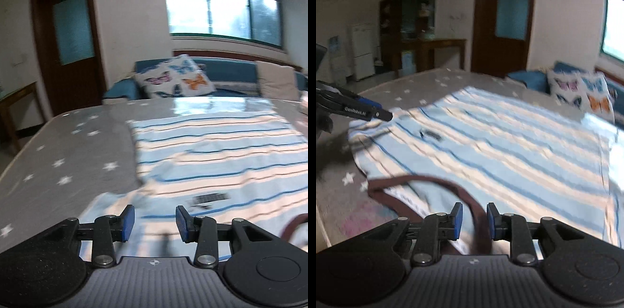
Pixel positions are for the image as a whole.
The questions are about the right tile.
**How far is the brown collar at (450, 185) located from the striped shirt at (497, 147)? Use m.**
approximately 0.120 m

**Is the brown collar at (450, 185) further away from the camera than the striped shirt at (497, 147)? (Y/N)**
N

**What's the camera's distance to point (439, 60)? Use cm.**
approximately 271.3 cm

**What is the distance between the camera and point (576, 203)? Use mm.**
approximately 198 mm

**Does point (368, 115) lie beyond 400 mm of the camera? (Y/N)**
N

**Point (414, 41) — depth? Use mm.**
approximately 1876 mm

